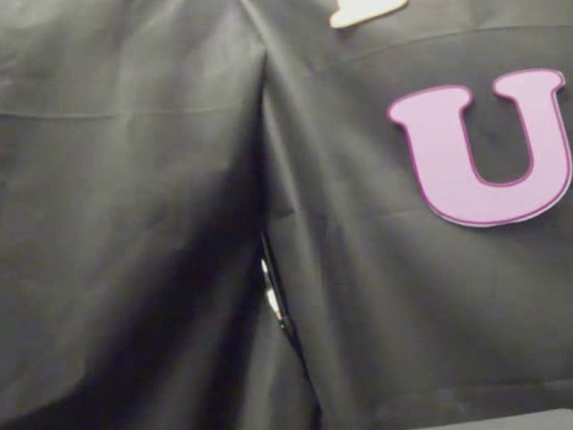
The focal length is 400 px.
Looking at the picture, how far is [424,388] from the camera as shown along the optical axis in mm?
581

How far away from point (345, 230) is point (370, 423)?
38.9 cm

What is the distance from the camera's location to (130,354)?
17.09 inches

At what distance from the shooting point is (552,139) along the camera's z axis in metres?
0.537

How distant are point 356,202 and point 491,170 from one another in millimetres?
233

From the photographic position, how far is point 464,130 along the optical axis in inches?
24.26

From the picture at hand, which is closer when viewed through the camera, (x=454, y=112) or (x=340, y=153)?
(x=454, y=112)

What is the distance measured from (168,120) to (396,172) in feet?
1.284

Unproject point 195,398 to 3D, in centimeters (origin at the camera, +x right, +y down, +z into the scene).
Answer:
(-13.9, 25.9, 47.5)

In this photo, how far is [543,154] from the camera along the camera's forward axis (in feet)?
1.785

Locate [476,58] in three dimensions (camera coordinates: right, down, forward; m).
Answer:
(0.298, -0.342, 0.619)

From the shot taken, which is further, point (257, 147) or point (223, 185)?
point (257, 147)

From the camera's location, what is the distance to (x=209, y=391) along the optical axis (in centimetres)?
49.8

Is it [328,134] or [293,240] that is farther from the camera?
[328,134]

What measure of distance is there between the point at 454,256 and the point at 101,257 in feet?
1.696

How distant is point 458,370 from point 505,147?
0.437 metres

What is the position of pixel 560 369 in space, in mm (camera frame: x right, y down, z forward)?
(429, 276, 485)

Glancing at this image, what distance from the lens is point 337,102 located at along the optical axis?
74.3 cm

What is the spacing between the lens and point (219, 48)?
73.4 cm

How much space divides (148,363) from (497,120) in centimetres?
65.5

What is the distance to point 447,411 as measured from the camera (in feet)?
1.834
